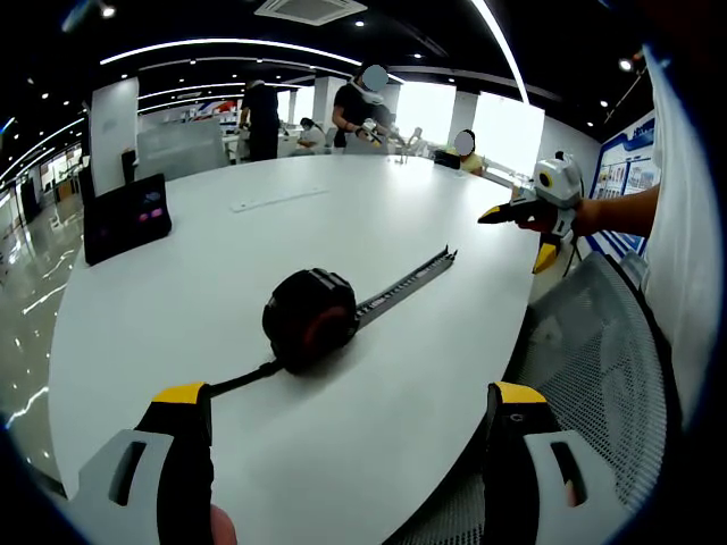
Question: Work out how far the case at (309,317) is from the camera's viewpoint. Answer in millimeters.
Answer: 177 millimeters from the camera.

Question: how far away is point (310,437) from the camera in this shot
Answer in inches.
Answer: It's about 6 inches away.

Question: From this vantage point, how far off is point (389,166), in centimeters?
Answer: Close to 121 centimeters.

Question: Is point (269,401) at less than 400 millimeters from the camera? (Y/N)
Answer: Y.

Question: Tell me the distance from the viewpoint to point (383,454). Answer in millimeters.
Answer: 156 millimeters or so.

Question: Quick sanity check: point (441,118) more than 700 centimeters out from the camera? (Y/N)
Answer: N.

